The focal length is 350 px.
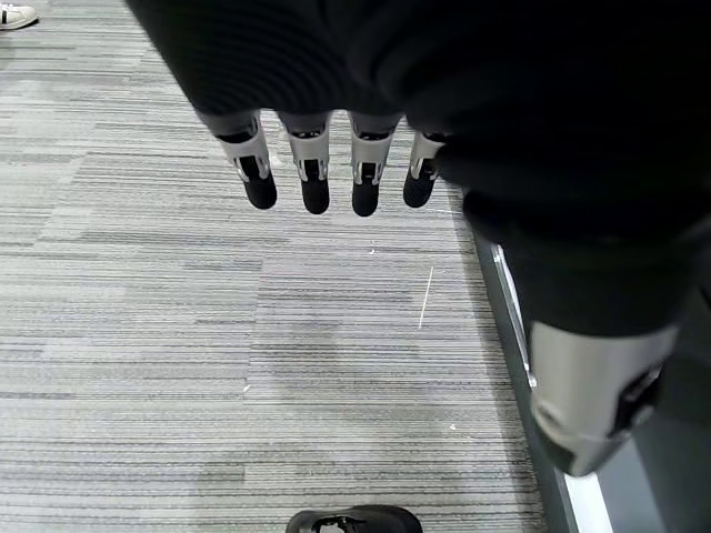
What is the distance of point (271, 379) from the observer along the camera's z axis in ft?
1.882

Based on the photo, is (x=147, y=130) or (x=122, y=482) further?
(x=147, y=130)

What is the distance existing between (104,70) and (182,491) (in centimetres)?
111.1

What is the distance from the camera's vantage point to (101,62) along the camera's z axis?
98.6 cm

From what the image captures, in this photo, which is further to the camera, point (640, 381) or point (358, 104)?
point (358, 104)

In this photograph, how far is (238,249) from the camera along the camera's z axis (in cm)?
69.8

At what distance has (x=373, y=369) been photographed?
0.596 metres

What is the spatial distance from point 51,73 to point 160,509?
1.161m

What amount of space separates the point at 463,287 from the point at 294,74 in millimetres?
664

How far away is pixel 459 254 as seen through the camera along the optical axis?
734 millimetres

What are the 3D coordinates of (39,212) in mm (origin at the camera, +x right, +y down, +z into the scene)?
(-658, -150, 709)

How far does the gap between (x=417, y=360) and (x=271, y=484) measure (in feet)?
0.966

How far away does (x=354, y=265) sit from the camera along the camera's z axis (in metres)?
0.698

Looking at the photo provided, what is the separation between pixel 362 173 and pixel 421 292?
0.538 metres

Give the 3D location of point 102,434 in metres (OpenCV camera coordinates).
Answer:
(-0.384, 0.219, 0.516)

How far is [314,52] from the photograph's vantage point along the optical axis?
0.199ft

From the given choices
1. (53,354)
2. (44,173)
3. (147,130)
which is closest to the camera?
(53,354)

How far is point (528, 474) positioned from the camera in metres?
0.534

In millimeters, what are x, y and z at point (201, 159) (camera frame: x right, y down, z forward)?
(-377, -297, 818)

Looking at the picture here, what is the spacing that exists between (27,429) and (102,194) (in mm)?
471

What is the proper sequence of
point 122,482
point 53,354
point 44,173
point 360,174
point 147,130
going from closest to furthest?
point 360,174, point 122,482, point 53,354, point 44,173, point 147,130

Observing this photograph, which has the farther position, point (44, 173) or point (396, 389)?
point (44, 173)

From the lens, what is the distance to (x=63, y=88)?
0.918m
